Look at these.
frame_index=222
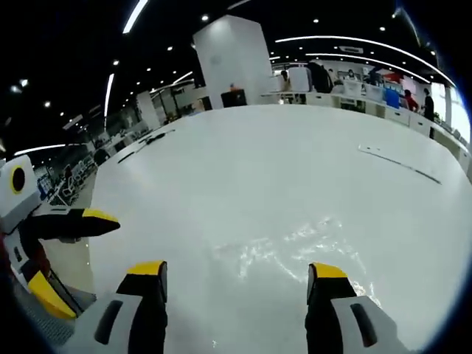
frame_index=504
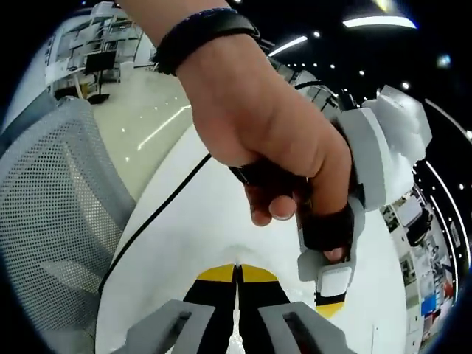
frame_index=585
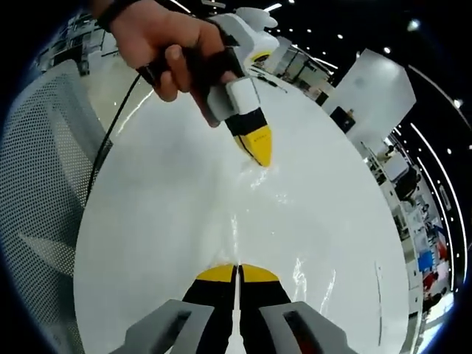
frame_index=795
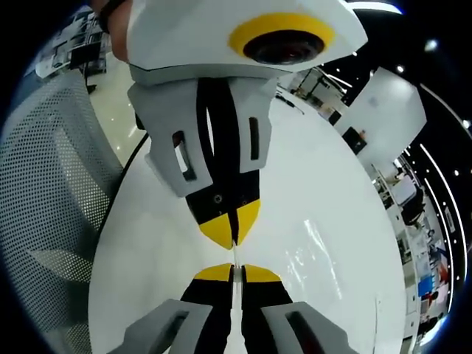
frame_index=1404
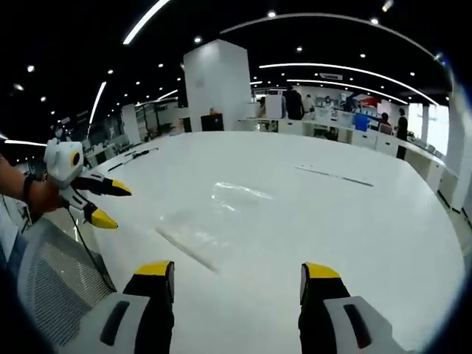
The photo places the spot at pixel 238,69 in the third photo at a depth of 10.2 centimetres.
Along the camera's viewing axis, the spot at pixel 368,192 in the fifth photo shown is 33.3 centimetres out.
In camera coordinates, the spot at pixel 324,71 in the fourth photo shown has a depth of 366.6 centimetres.
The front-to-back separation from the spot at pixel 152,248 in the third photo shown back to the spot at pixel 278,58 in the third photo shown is 381.8 centimetres.
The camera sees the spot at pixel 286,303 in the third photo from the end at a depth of 5.7 centimetres.
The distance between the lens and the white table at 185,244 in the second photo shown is 18.9 centimetres.
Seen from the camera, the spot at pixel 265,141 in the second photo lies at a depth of 7.2 centimetres.
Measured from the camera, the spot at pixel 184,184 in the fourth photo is 8.1 centimetres away.
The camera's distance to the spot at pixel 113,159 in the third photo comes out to 16.3 centimetres.
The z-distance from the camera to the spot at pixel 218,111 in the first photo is 112.7 centimetres.
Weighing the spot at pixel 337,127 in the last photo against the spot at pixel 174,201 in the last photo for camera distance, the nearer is the spot at pixel 174,201 in the last photo.
